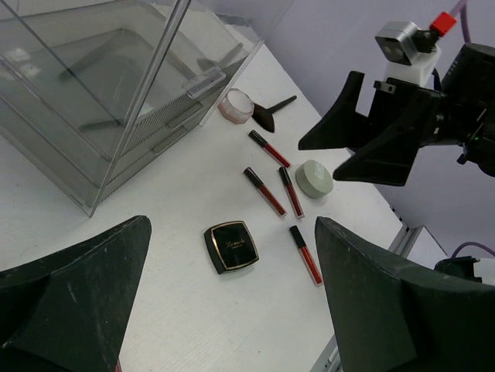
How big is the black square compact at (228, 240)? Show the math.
Actual size ≈ 6.6 cm
Edge pixels: (223, 223), (238, 269)
Size in pixels = √((238 - 223)² + (269 - 223)²) = 48 px
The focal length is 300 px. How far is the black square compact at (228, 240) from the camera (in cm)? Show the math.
Distance = focal length · actual size / size in pixels = 300 · 6.6 / 48 = 41.2 cm
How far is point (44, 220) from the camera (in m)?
0.322
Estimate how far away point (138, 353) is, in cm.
31.0
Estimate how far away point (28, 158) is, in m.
0.345
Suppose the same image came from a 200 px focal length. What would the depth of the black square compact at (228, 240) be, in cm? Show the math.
Distance = focal length · actual size / size in pixels = 200 · 6.6 / 48 = 27.5 cm
